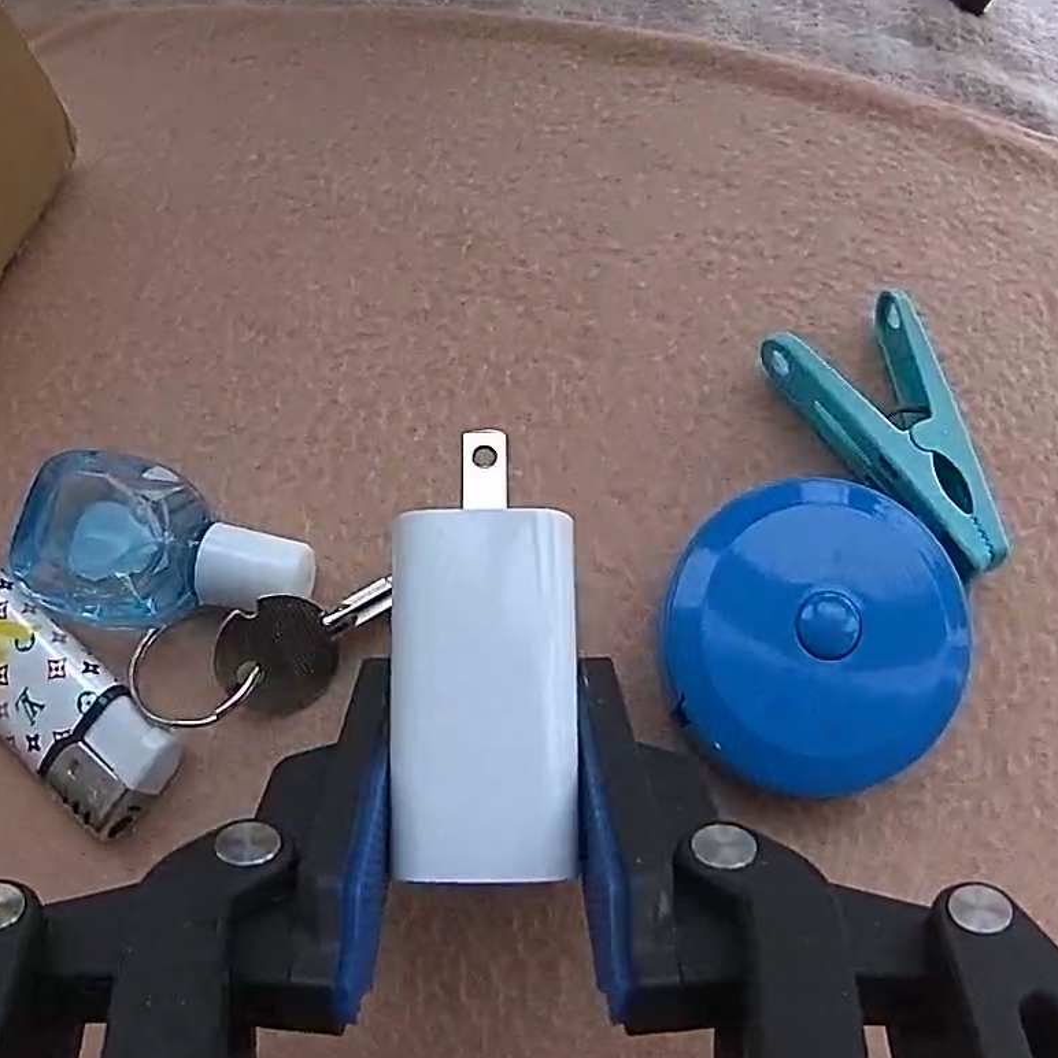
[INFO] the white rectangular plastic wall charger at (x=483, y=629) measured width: 2.2 centimetres
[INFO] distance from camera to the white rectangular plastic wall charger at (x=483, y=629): 10.0 centimetres
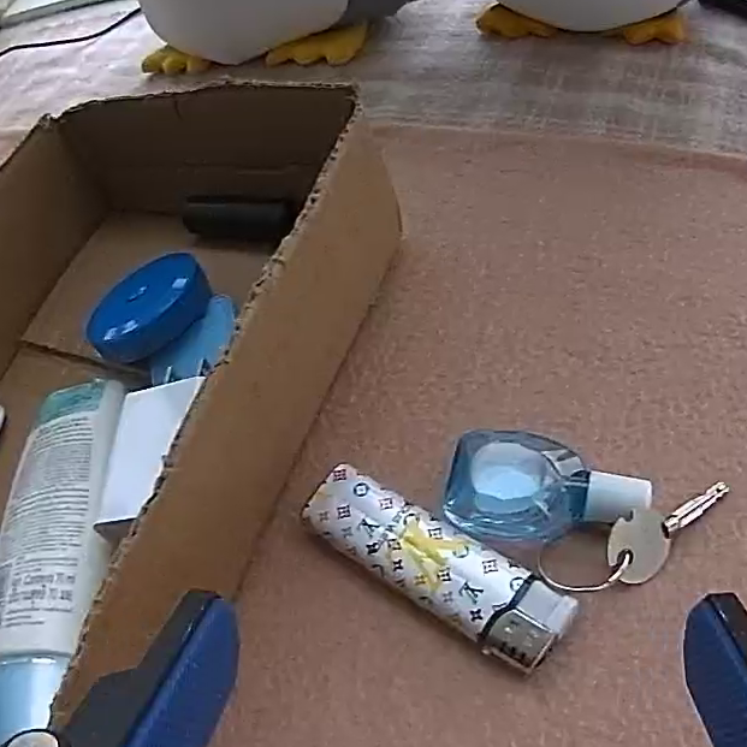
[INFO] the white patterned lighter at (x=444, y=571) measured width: 2.3 centimetres
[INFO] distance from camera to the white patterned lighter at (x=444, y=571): 19.5 centimetres
